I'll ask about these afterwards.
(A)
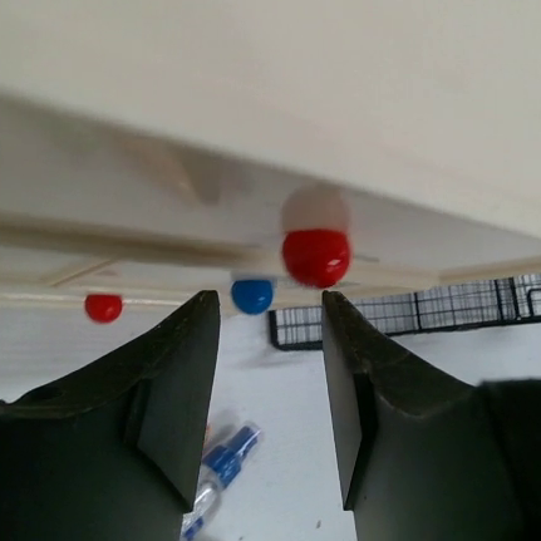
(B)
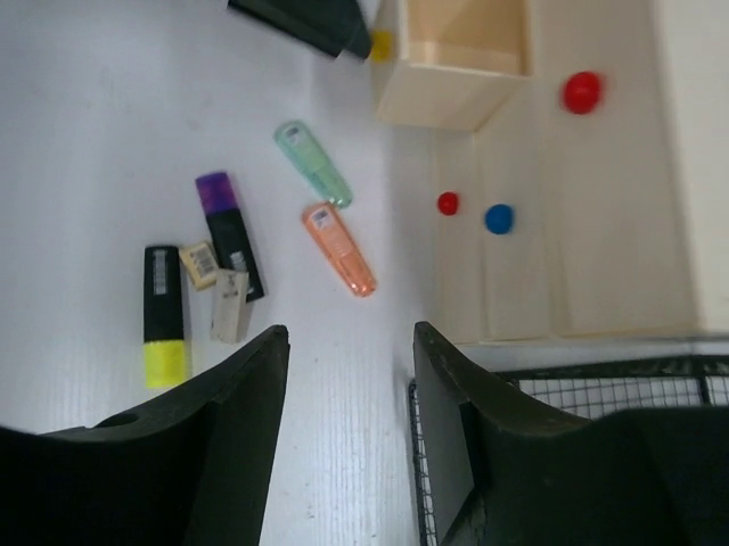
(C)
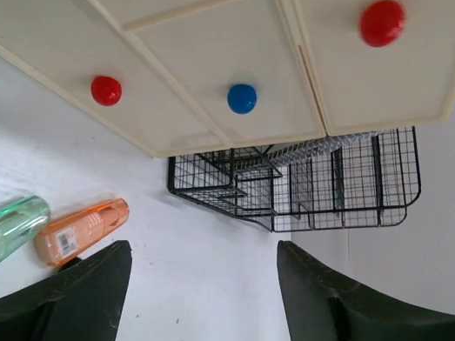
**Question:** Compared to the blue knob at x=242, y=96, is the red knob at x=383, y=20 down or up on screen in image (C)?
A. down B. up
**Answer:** B.

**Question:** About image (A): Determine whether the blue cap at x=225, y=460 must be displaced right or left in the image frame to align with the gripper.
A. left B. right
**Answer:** B.

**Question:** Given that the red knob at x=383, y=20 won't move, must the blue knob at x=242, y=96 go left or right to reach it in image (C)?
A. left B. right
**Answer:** B.

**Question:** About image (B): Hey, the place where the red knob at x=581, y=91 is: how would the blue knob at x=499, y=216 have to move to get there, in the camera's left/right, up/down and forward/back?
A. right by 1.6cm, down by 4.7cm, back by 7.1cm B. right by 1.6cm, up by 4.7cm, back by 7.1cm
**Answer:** B.

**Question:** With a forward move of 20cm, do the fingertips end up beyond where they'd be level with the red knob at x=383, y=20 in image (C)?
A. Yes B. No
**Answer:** A.

